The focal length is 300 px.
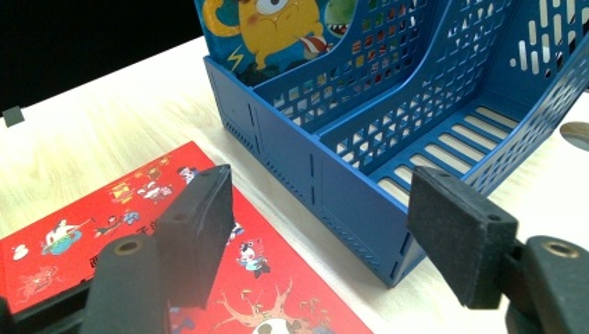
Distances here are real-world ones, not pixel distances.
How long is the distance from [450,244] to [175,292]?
7.1 centimetres

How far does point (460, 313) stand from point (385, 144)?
0.144 metres

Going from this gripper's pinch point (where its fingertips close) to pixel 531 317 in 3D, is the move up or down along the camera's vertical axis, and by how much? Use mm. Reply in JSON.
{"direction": "down", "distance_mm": 22}

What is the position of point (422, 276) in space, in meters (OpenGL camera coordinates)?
(0.097, -0.081, -0.223)

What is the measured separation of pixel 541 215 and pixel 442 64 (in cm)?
15.1

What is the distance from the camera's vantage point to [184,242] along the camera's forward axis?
0.226 feet

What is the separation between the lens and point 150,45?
0.753m

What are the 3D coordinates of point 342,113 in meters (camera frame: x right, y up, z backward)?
(0.057, 0.062, -0.350)

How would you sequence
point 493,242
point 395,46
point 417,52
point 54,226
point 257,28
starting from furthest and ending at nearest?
1. point 417,52
2. point 395,46
3. point 257,28
4. point 54,226
5. point 493,242

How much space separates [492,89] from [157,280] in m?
0.395

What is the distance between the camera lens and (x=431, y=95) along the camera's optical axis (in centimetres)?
27.5

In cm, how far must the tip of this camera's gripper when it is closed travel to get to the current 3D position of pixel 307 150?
10.3

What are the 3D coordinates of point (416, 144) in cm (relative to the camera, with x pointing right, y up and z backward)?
(12.6, 2.4, -30.9)

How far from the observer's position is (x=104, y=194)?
0.864 feet

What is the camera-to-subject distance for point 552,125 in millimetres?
270

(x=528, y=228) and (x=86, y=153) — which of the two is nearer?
(x=528, y=228)

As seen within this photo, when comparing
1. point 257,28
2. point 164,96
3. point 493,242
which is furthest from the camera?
point 164,96

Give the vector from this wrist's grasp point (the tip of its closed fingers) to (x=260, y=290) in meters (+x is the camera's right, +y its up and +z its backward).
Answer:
(-0.030, -0.069, -0.077)

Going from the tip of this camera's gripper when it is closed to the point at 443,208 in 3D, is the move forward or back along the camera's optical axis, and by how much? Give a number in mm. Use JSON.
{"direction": "back", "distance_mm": 30}

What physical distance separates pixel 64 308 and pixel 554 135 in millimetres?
411

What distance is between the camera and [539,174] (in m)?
0.279

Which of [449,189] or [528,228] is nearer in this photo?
[449,189]

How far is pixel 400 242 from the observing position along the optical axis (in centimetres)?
17.8

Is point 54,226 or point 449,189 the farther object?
point 54,226

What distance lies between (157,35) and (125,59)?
0.098 metres

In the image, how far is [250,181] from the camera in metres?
0.299

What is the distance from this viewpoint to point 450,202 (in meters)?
0.079
